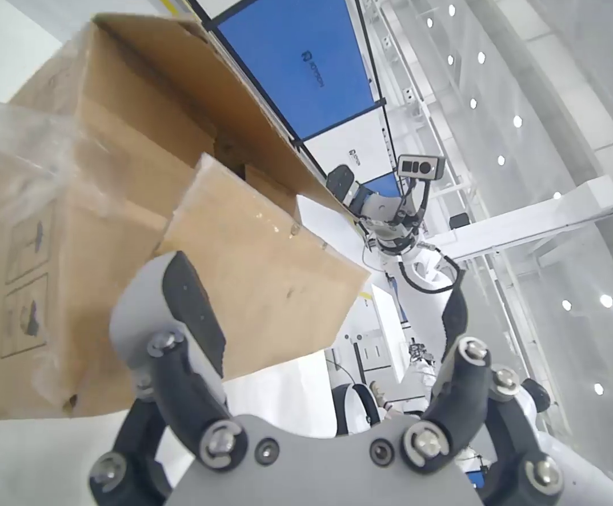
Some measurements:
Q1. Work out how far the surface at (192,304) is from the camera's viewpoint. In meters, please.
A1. 0.100 meters

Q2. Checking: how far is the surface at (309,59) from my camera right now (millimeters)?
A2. 2389 millimeters

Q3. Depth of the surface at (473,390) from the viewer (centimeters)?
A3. 6.6 centimeters

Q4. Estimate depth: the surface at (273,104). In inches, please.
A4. 110.0 inches

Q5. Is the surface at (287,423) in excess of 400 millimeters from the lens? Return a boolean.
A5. true

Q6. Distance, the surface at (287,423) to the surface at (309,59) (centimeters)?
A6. 276.4 centimeters

